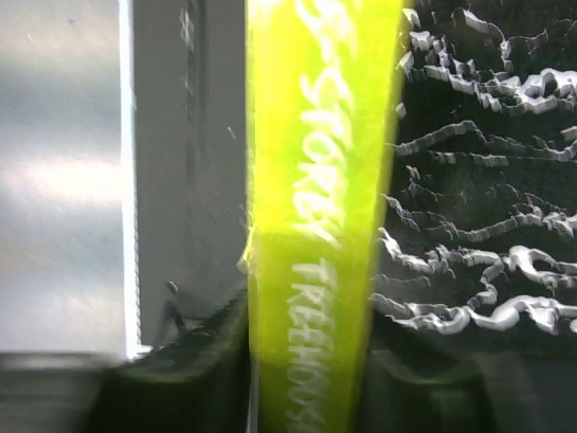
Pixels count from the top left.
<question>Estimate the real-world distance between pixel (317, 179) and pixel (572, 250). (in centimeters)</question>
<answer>About 31.2 centimeters apart.</answer>
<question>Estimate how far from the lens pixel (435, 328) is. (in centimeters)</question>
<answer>Approximately 33.7 centimeters.</answer>
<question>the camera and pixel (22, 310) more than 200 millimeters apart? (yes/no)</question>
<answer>Yes.</answer>
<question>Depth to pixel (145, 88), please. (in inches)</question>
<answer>Pixel (145, 88) sits about 14.8 inches away.</answer>
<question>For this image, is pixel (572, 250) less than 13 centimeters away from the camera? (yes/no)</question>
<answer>No.</answer>
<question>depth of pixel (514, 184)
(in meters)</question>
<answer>The depth is 0.308 meters.</answer>
